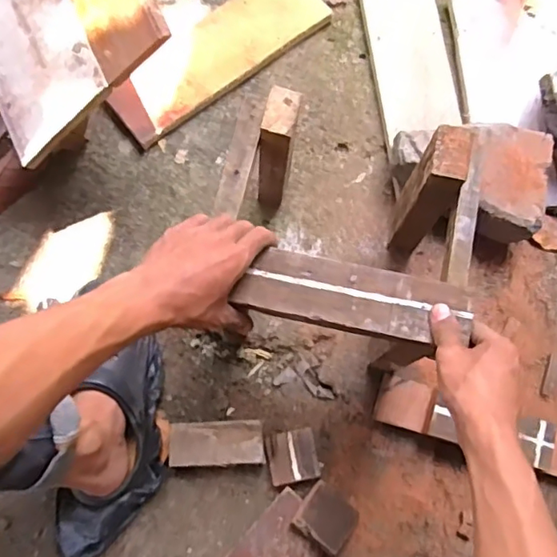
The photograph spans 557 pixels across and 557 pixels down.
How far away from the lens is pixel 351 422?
28.90 inches

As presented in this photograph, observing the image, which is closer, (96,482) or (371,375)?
(96,482)

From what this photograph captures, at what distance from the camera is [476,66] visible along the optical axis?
84.1 cm

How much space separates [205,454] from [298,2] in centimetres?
66.5

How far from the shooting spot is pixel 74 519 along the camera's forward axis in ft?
2.195

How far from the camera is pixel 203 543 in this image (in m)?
0.693

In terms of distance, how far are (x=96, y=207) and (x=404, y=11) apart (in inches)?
21.32

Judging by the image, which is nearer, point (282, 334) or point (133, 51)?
point (133, 51)

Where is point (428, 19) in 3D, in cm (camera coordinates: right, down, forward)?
(22.5, -38.8, 84.9)

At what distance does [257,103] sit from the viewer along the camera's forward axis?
2.019 ft

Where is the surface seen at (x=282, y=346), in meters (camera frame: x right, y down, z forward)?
(0.005, 0.091, 0.759)

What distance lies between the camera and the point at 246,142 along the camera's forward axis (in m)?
0.608

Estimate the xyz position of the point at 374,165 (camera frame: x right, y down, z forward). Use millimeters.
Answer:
(140, -164, 820)

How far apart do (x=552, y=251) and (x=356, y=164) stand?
0.299 m

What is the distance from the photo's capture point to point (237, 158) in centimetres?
60.7

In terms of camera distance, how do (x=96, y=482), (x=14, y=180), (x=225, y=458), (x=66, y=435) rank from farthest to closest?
(x=14, y=180) > (x=225, y=458) > (x=96, y=482) > (x=66, y=435)

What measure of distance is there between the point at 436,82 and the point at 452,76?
0.027m

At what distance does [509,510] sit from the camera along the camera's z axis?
36.5 centimetres

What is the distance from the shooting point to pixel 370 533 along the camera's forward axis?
0.701 m

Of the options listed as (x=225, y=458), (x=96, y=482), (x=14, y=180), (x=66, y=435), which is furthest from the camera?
(x=14, y=180)

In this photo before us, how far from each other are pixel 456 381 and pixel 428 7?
644mm

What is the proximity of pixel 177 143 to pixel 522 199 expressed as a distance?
474 mm

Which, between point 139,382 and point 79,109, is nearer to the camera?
point 79,109
